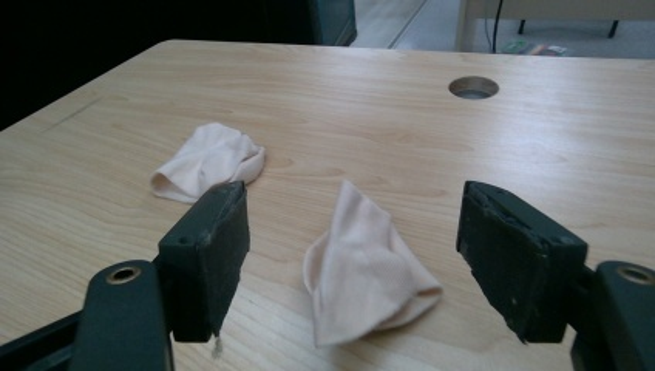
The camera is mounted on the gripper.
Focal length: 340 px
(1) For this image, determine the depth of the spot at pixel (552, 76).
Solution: 348 mm
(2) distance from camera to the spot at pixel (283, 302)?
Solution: 207 mm
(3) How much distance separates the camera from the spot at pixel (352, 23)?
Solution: 2001 mm
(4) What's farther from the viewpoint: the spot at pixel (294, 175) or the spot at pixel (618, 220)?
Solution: the spot at pixel (294, 175)
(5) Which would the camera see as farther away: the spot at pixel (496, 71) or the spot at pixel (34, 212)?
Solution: the spot at pixel (496, 71)
